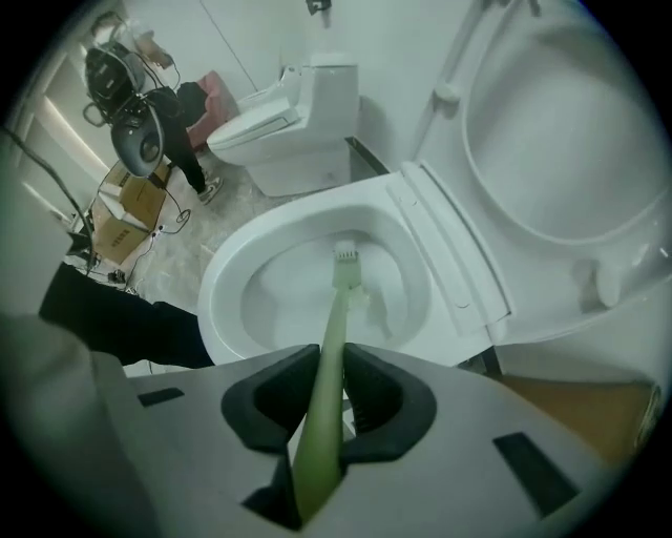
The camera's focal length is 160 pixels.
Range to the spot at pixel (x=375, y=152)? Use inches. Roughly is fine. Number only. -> 33
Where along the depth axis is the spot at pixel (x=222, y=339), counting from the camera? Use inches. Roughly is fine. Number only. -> 8
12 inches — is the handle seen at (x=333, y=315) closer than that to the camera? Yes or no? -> Yes
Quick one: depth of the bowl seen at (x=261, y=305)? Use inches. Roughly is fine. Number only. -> 15
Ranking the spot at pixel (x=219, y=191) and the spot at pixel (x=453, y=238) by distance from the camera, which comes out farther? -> spot at pixel (x=219, y=191)
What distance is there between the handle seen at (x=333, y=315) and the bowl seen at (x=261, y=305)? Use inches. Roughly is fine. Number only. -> 12
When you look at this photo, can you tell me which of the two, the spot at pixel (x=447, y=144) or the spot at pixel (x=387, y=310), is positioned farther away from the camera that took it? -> spot at pixel (x=387, y=310)
